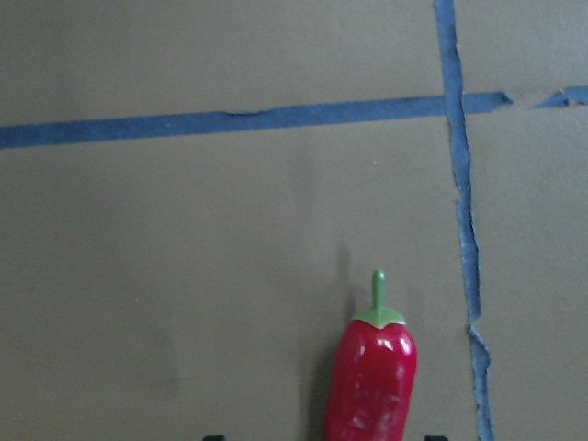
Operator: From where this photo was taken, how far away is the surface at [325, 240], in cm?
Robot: 19.8
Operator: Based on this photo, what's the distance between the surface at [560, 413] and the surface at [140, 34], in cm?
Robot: 26.6
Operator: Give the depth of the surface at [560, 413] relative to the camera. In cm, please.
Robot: 20.5
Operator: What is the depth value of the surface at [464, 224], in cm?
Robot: 20.4
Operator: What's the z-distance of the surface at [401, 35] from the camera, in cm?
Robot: 20.5
